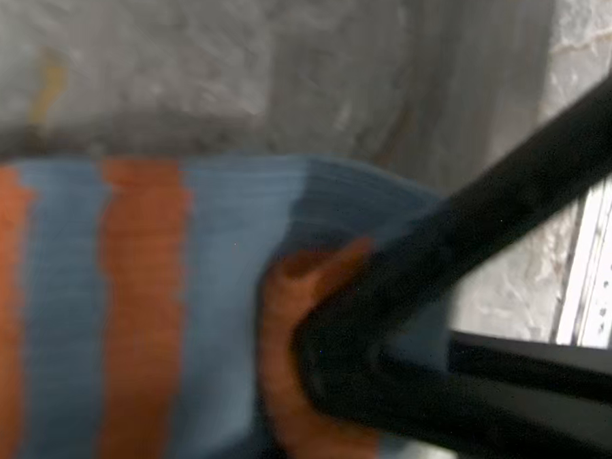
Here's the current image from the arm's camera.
What's the 3D distance the spot at 262,88 to the spot at 473,24? 5.7 cm
What's the 3D distance the spot at 56,148 to the spot at 227,76? 2.6 cm
What's the 3D distance the spot at 519,30 to the spot at 315,351? 9.4 cm
What depth does the camera see the spot at 56,148 at? 6.9 cm
